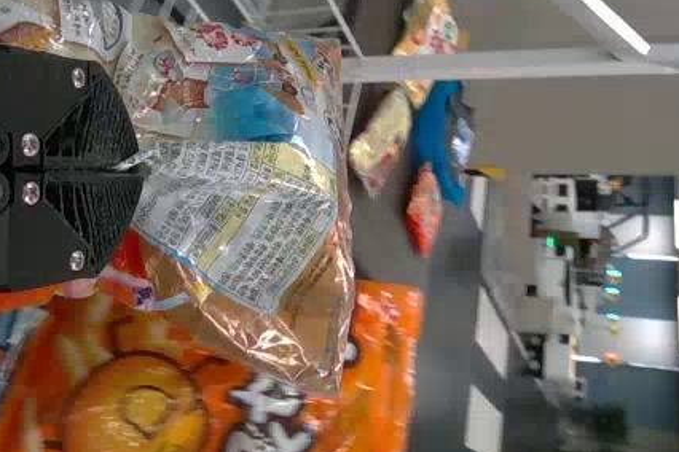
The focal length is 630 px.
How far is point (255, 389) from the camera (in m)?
0.323
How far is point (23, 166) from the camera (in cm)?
12.9
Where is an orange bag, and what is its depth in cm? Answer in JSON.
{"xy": [121, 414], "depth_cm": 31.1}
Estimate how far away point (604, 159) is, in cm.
222.0
